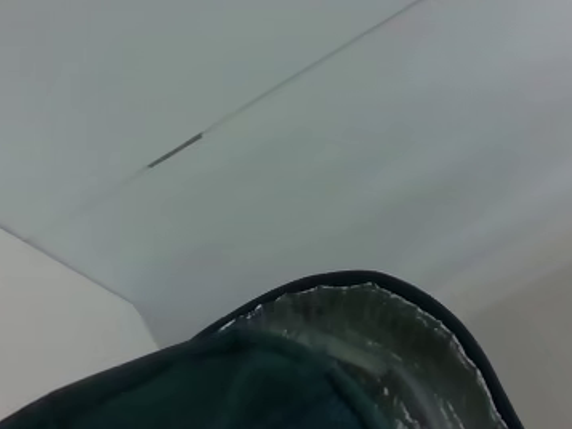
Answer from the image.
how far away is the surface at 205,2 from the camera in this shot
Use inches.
21 inches
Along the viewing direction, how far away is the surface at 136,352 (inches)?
32 inches
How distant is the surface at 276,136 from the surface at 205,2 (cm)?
19 centimeters
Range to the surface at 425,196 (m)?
0.98 meters
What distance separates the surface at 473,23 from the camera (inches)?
28 inches
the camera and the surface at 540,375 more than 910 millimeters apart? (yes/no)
yes
